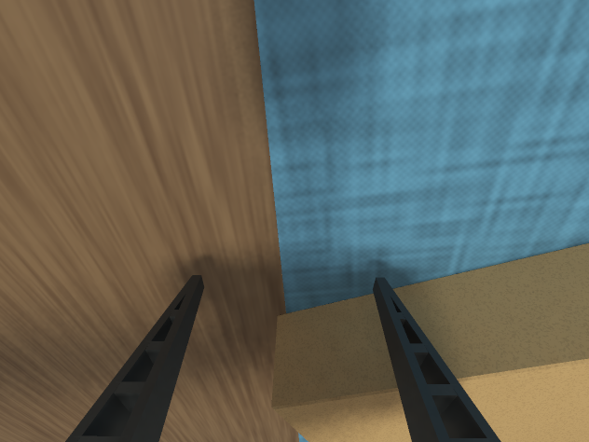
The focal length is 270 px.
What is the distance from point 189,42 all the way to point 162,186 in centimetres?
5.1

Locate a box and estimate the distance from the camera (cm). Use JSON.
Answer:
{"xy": [479, 333], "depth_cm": 10.8}

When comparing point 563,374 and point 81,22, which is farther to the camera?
point 563,374

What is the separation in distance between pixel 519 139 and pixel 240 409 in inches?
10.33

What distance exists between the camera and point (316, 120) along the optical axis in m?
0.090

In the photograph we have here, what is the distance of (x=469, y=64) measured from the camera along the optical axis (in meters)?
0.080

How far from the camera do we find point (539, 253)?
124 millimetres

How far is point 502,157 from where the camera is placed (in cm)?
9.7

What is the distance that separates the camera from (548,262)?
119mm

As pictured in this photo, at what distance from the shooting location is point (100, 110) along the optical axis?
3.47 inches

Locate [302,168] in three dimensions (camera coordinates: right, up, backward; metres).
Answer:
(0.003, 0.019, -0.100)

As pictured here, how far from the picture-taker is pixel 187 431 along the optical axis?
0.262 meters

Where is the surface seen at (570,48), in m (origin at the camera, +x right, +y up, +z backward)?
(0.079, 0.049, -0.078)

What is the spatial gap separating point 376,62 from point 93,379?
0.873 feet

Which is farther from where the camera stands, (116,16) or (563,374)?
(563,374)

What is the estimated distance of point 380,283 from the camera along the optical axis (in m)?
0.109

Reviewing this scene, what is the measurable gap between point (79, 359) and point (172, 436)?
0.153 meters
